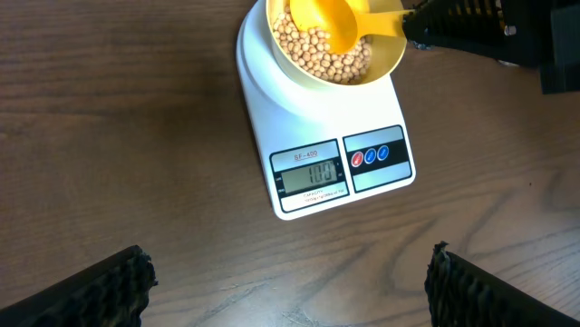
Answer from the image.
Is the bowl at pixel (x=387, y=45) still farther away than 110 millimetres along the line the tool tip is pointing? yes
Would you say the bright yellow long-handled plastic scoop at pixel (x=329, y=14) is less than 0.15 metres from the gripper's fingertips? no
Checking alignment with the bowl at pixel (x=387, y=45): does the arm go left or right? right
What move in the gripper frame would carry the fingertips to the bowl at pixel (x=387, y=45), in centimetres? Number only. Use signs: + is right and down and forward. [+8.4, -5.2, +20.7]
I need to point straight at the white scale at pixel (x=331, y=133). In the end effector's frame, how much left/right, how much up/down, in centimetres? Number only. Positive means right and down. [+3.7, +2.4]
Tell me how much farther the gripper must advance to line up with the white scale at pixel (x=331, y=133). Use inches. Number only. 7.6
